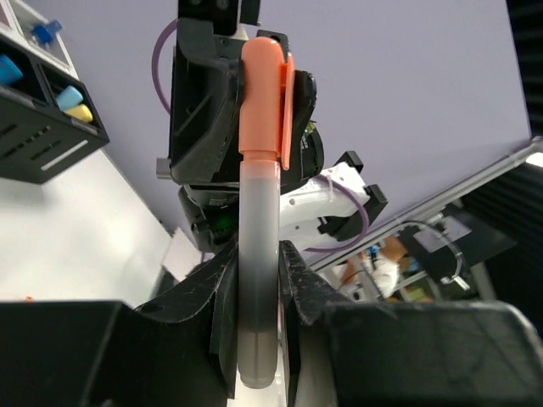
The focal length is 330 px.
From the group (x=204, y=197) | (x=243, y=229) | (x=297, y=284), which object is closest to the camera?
(x=297, y=284)

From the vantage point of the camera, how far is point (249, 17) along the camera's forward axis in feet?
0.78

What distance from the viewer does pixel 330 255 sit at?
0.92 meters

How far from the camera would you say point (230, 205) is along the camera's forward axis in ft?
1.01

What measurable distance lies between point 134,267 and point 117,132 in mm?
351

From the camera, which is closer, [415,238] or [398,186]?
[398,186]

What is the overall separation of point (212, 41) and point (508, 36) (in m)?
0.86

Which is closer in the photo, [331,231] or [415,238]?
[331,231]

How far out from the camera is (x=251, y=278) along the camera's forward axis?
116mm

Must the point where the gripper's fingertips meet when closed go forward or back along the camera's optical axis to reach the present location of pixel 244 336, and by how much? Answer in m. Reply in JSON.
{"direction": "back", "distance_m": 0.056}

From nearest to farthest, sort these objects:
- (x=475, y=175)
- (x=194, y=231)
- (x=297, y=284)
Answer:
(x=297, y=284), (x=194, y=231), (x=475, y=175)

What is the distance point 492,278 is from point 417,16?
4.80m

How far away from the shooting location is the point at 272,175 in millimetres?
121

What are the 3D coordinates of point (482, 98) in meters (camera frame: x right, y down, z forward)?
(0.513, -0.269, 0.808)

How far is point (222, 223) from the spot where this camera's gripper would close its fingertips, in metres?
0.16

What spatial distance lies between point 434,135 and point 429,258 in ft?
1.05

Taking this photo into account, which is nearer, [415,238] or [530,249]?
[415,238]

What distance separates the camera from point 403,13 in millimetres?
722

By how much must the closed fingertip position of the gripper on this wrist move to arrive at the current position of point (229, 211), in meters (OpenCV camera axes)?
(-0.035, -0.013, 0.160)

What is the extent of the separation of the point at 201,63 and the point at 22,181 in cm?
44.4

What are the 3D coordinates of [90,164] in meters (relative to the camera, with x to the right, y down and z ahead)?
(-0.362, -0.087, 0.650)

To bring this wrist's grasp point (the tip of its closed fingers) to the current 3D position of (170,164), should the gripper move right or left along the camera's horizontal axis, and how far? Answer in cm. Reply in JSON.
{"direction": "left", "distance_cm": 4.9}

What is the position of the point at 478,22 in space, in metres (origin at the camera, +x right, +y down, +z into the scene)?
(0.461, -0.419, 0.741)

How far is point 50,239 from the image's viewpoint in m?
0.46

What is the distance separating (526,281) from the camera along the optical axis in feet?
12.85

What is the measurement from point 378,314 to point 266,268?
86 millimetres

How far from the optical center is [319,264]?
924 millimetres
